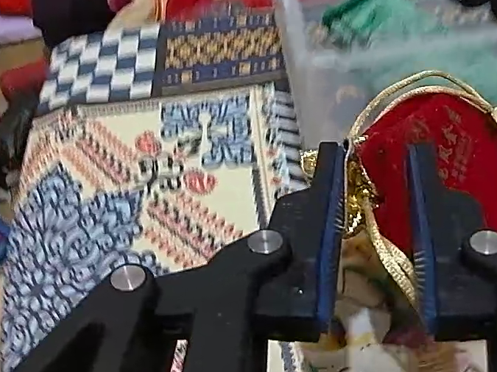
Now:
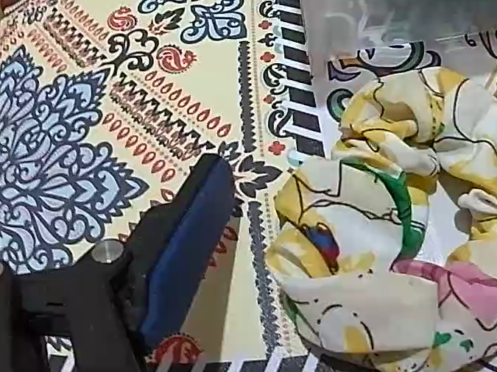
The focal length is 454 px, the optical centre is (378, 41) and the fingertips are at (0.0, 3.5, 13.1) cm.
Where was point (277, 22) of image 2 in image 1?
[281, 150]
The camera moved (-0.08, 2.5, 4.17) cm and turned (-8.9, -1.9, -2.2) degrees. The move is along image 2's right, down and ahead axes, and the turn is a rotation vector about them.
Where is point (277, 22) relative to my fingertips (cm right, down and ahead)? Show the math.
Same point in image 1: (281, 150)
Lens distortion: too large to triangulate
Depth ≈ 18.0 cm
Right of the camera = (x - centre x) * depth / focal length = (277 - 378) * 18.0 / 454 = -4.0 cm
Down from the camera = (y - centre y) * depth / focal length = (22 - 41) * 18.0 / 454 = -0.8 cm
Offset = (right, down, depth) - fingertips = (-4.0, -0.8, 18.0) - (0.0, 3.5, 13.1) = (-4.0, -4.3, 4.9) cm
Between the fingers? no
